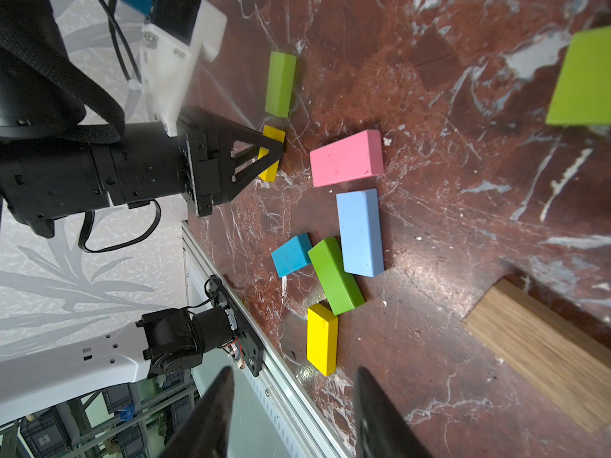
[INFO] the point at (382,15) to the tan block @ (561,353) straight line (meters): 0.198
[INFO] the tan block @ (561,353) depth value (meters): 0.121
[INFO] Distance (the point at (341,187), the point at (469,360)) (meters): 0.143
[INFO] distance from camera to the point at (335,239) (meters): 0.233
